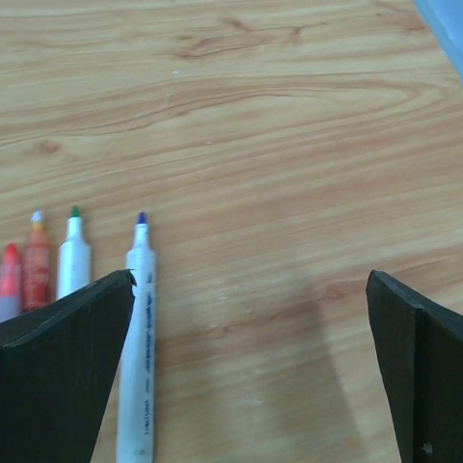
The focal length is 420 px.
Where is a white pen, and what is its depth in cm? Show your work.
Pixel: (74, 250)
Edge pixels: (59, 252), (89, 254)
Span in pixels = √((89 - 59)² + (254 - 252)²) = 30 px
True span ≈ 1.3 cm
Distance = focal length × true span / span in pixels = 420 × 1.3 / 30 = 18.2 cm
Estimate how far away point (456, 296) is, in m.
0.213
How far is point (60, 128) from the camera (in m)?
0.214
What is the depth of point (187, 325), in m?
0.184
